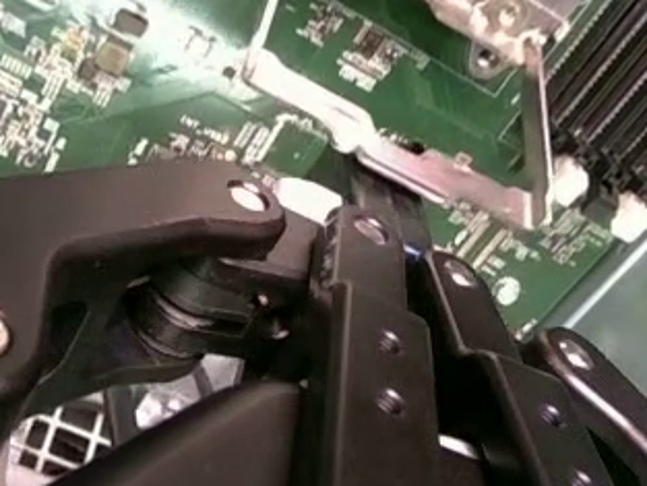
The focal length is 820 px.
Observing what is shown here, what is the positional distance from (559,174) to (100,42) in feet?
0.371

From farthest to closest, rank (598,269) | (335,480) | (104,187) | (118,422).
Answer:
(598,269) > (118,422) > (104,187) > (335,480)

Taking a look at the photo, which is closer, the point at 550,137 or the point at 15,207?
the point at 15,207

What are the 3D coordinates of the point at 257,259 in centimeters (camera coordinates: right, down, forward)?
(-0.9, 0.2, 11.6)

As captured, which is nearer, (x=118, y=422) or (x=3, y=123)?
(x=118, y=422)

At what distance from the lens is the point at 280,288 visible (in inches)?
4.57

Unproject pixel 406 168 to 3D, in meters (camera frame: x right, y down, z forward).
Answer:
(0.015, -0.014, 0.151)

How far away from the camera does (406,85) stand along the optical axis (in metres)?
0.198

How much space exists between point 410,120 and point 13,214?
0.133 m

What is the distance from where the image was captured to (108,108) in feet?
0.657

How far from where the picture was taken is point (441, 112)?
0.665 ft

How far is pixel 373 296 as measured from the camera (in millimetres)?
104

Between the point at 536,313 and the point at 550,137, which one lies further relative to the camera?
the point at 536,313

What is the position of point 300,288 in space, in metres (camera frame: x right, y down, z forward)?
(-0.003, 0.006, 0.118)

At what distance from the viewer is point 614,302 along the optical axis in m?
0.220

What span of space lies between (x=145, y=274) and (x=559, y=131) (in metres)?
0.126

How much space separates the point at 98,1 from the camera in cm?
18.5

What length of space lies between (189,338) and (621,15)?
5.27 inches

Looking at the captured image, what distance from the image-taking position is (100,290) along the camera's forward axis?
0.316 feet

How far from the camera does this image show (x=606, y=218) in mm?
221

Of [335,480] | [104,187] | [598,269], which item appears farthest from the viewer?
[598,269]

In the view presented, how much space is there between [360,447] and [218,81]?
0.449ft

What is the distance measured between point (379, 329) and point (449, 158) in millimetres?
120
